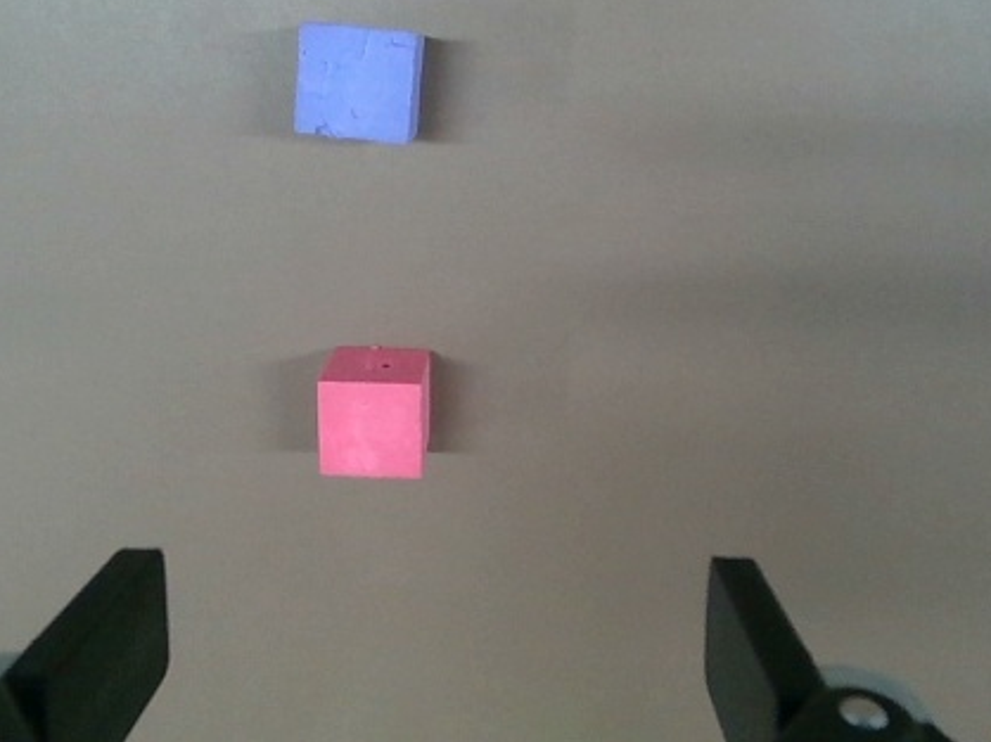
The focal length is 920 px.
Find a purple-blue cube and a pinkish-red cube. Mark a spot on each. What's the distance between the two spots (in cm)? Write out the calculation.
Purple-blue cube: at (363, 81), depth ≈ 48.5 cm
Pinkish-red cube: at (373, 411), depth ≈ 52.7 cm
Gap in the image plane ≈ 18.1 cm
Depth gap = 52.7 − 48.5 = 4.2 cm
Straight-line distance = √(gap in the image plane² + depth gap²) = √(18.1² + 4.2²) = 18.6 cm
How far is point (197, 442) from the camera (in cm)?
59.7
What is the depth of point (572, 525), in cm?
60.9
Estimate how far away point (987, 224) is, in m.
0.562
